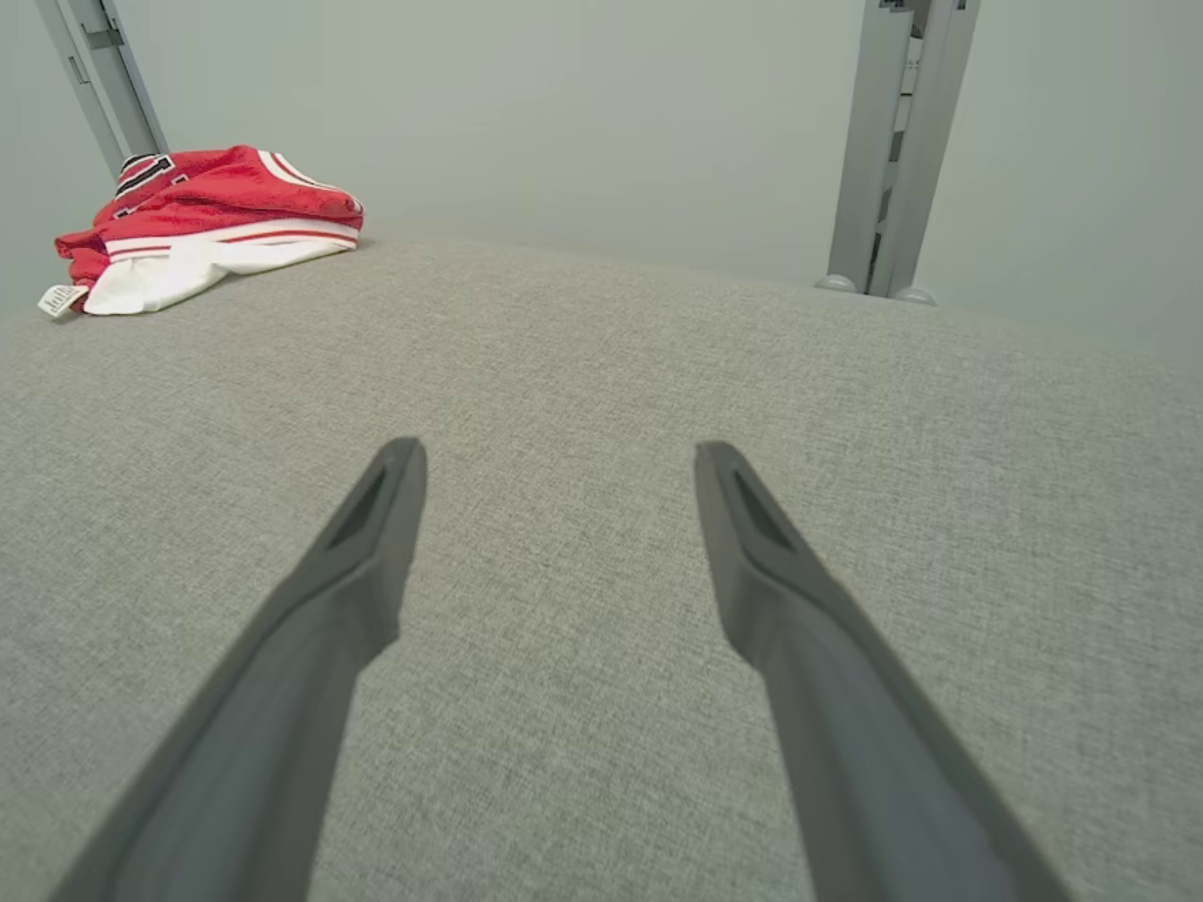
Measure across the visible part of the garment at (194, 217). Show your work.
True size ≈ 18.0 cm
Edges: (64, 258), (316, 180)
Size in the image = √((316 - 64)² + (258 - 180)²) = 264 px
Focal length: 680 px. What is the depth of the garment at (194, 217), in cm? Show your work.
Distance = focal length × true size / size in the image = 680 × 18.0 / 264 = 46.4 cm
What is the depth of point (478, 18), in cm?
68.6
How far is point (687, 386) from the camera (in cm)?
29.3
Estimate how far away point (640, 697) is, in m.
0.181
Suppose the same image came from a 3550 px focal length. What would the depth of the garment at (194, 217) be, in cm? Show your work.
Distance = focal length × true size / size in the image = 3550 × 18.0 / 264 = 242.0 cm
